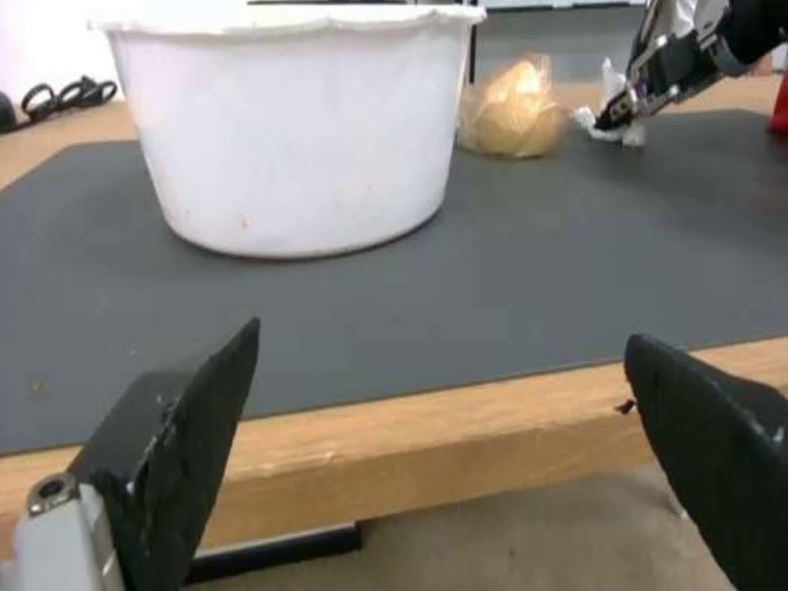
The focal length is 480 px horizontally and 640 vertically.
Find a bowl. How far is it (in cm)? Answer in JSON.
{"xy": [292, 121], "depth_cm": 21.7}
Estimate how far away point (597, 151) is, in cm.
43.3
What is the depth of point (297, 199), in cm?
23.7
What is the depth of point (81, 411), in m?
0.169
